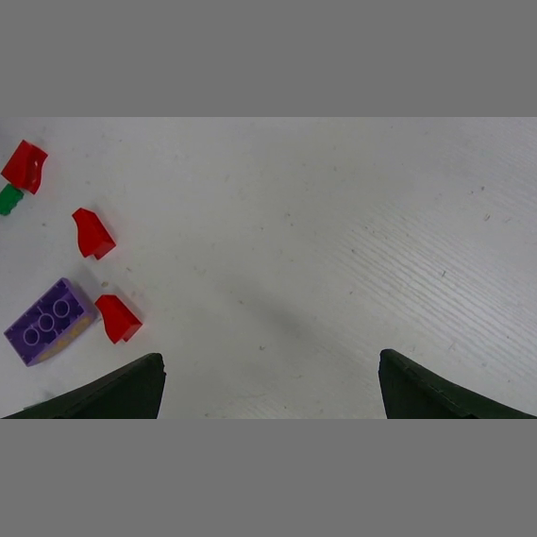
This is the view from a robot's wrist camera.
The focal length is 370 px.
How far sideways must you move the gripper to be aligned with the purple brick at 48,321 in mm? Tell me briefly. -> Around 164 millimeters left.
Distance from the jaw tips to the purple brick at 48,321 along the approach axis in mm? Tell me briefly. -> 85 millimeters more.
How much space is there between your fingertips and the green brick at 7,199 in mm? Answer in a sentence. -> Distance is 271 millimeters.
